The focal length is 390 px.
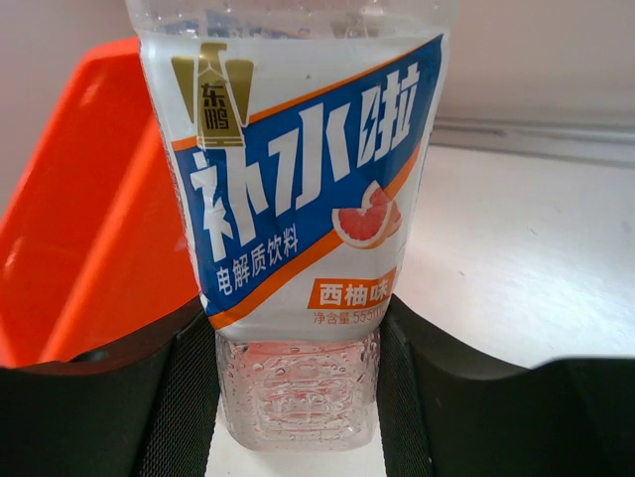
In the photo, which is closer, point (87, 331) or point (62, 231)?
point (87, 331)

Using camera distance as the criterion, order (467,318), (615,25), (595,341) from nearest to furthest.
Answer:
(615,25), (595,341), (467,318)

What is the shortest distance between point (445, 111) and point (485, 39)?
16.7 cm

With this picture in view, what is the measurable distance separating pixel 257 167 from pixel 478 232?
0.472m

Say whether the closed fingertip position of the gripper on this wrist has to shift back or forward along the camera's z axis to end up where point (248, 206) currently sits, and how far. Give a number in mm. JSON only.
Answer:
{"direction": "back", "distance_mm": 74}

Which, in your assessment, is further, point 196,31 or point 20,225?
point 20,225

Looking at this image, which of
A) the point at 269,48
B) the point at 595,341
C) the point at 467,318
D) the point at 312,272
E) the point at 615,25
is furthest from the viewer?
the point at 467,318

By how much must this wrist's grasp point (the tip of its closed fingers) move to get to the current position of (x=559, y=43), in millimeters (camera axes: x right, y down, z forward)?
(222, -197, 194)

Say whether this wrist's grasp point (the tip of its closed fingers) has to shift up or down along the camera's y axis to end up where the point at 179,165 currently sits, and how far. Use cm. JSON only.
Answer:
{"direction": "up", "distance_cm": 3.1}

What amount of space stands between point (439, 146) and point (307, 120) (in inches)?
21.38

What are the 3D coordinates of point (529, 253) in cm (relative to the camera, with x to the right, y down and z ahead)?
(24.6, 1.1, 44.8)

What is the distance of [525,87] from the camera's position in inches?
16.58

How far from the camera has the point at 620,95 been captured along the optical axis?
377 mm

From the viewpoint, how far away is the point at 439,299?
49.8 cm

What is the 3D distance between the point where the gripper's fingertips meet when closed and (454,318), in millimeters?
380

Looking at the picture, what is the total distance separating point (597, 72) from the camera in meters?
0.359

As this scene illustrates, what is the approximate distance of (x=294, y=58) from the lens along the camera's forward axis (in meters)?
0.064

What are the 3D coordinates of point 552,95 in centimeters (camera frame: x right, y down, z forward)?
(25.4, -16.1, 41.6)

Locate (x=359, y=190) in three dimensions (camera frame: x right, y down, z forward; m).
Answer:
(0.008, -0.011, 0.076)

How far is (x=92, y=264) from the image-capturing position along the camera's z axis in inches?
9.85

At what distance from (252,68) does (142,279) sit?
24.7 centimetres

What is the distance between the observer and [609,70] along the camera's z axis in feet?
1.150

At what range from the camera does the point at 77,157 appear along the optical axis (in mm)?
461

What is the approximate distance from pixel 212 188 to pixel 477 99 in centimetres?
49.3

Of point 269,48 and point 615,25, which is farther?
point 615,25

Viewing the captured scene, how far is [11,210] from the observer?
1.432 feet

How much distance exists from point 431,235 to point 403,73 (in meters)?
0.486
